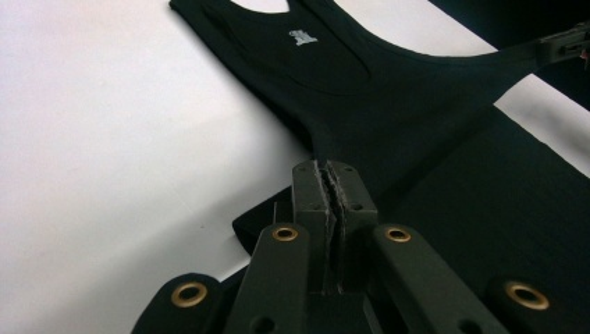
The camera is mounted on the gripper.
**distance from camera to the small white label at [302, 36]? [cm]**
~32 centimeters.

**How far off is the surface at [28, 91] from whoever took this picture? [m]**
~0.18 meters.

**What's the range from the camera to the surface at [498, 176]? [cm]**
~28 centimeters.

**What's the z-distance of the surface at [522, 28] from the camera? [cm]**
~53 centimeters.

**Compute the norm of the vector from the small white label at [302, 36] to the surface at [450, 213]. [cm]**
~23 centimeters.

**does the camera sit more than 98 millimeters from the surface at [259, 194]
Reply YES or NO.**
YES.

